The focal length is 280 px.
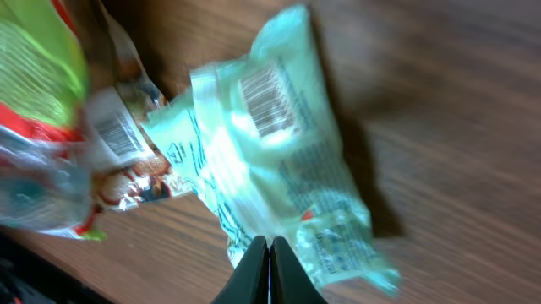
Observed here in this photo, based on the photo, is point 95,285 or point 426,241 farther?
point 95,285

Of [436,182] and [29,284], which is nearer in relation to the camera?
[436,182]

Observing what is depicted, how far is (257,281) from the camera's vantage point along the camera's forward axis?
6.4 cm

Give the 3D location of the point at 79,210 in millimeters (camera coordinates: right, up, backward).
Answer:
(-92, -29, -133)

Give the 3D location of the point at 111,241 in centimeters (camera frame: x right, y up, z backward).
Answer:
(-14.3, -8.3, -24.7)

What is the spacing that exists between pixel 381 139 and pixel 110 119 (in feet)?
0.419

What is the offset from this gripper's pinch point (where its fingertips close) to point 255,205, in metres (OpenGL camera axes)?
(-0.005, 0.014, -0.011)

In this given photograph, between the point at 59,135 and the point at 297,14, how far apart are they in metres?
0.103

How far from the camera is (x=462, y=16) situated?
0.090 meters

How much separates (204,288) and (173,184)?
11.8cm

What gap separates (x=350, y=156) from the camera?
4.96 inches

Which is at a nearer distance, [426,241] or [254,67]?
[254,67]

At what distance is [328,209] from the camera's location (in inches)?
4.26

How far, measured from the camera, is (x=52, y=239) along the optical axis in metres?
0.294

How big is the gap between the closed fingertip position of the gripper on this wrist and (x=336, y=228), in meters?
0.031

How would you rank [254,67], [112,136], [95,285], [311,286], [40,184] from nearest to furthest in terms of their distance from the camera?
[311,286]
[254,67]
[40,184]
[112,136]
[95,285]

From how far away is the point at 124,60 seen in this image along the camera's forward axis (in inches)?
5.36

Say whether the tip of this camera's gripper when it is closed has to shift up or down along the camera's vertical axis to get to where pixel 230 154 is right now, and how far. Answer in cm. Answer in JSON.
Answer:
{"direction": "up", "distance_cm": 3.3}

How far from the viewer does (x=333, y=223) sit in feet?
0.359

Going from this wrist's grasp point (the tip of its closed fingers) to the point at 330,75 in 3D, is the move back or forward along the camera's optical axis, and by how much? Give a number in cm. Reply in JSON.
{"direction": "forward", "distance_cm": 1.9}

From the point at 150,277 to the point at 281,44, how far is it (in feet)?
0.795

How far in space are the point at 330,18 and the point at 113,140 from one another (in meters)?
0.117

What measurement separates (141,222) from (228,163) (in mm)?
150

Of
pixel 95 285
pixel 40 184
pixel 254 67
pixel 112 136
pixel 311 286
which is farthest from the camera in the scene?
pixel 95 285

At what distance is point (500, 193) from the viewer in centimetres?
10.9

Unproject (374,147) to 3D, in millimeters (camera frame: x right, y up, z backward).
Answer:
(46, 1, -120)

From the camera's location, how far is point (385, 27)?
3.91 inches
